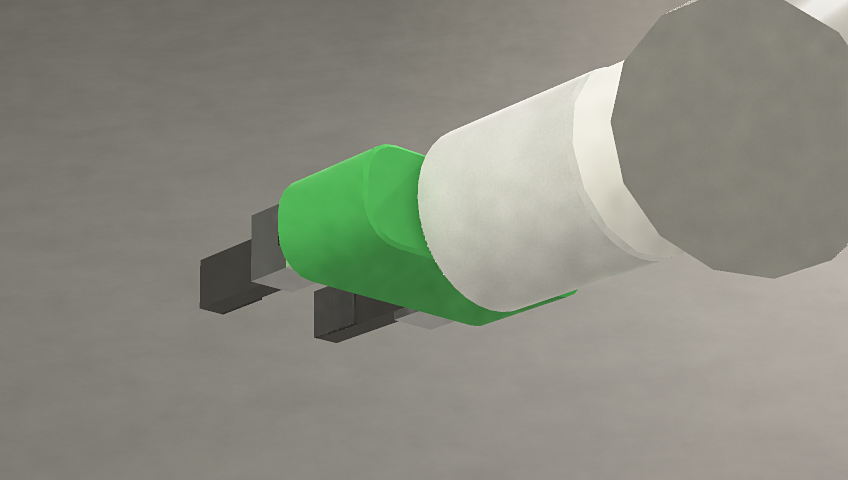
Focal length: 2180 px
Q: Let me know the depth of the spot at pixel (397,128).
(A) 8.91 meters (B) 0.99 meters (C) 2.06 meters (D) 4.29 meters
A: (C)
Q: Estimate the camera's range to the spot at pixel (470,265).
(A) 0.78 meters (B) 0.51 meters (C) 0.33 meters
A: (A)
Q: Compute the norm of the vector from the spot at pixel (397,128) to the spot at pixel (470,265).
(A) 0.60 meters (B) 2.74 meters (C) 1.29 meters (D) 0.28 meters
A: (C)
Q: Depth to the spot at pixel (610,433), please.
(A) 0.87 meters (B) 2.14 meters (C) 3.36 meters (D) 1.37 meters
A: (D)
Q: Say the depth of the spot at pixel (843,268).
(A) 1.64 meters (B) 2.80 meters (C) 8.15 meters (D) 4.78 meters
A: (A)
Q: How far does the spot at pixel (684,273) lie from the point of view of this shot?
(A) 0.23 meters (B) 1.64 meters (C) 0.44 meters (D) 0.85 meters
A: (B)
